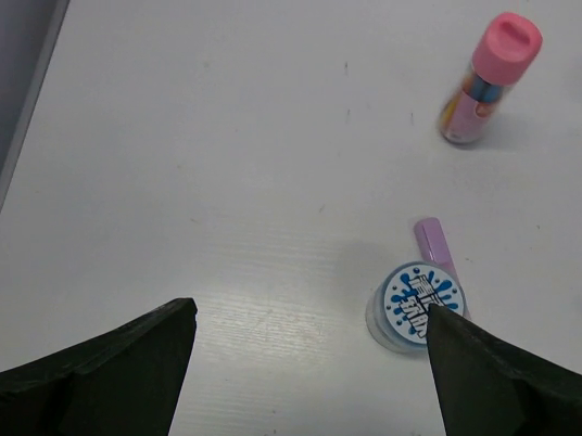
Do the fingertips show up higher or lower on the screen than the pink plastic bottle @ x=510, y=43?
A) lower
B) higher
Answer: A)
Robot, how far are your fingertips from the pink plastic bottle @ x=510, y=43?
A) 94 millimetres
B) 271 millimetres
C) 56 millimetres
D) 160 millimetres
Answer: B)
